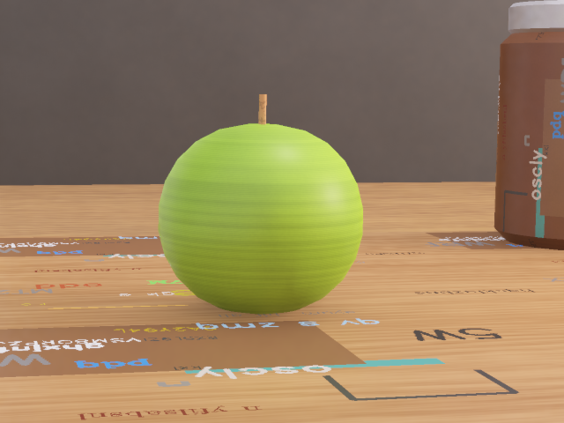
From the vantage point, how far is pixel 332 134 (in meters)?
1.012

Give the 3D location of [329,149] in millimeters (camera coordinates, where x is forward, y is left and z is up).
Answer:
(427, -16, 21)

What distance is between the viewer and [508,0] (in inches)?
41.05

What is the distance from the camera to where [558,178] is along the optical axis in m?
0.606

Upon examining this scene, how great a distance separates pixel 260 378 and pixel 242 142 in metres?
0.099

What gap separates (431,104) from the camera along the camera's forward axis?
1033mm

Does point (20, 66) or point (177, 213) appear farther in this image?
point (20, 66)

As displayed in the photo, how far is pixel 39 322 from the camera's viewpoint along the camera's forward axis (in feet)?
1.366

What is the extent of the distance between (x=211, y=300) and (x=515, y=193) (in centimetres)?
24.4

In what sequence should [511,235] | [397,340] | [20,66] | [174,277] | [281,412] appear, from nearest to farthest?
[281,412], [397,340], [174,277], [511,235], [20,66]

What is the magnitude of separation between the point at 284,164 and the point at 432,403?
0.376 ft

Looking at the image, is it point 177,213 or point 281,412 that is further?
point 177,213

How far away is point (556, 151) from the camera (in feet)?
1.987

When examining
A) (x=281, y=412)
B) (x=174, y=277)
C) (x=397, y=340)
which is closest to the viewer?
(x=281, y=412)

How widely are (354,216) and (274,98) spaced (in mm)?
581

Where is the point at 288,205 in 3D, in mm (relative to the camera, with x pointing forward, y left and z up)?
(405, -2, 2)

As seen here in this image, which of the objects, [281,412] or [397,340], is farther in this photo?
[397,340]

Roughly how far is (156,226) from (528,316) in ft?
1.003

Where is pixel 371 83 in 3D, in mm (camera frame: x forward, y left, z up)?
(1017, -71, 101)

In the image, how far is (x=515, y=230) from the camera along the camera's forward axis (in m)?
0.625

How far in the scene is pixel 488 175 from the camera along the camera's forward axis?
3.458 feet

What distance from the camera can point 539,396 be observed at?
330 millimetres
